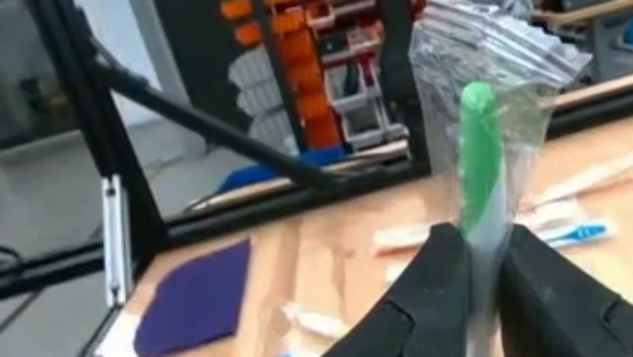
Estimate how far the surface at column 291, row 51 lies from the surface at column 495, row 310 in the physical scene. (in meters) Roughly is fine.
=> around 2.54 m
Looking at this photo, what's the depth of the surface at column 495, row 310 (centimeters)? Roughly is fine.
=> around 9 cm
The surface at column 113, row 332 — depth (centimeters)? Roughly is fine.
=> around 60 cm
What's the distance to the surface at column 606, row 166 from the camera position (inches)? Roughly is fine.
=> around 23 in
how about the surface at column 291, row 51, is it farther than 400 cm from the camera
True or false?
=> false
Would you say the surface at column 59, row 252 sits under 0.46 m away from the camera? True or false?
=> false
